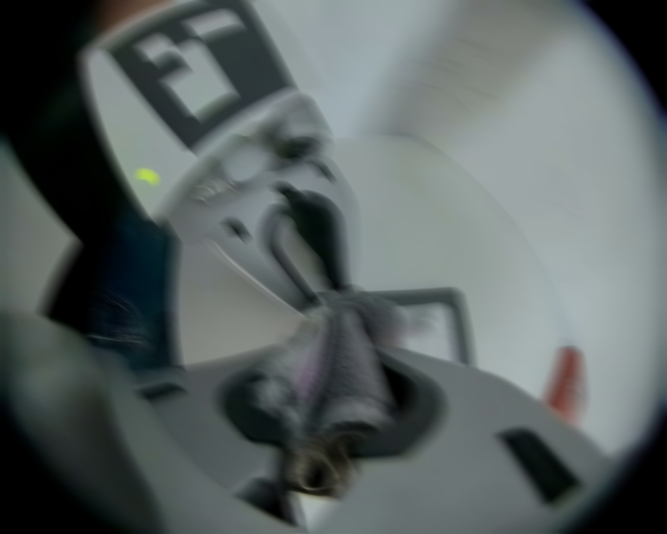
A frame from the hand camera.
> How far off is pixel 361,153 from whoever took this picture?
28.3 cm.
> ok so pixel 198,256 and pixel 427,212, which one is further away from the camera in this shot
Pixel 427,212.
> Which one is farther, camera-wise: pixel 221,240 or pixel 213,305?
Pixel 213,305.
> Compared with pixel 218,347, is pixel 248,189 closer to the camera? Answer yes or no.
Yes.
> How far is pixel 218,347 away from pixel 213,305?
4.6 cm.
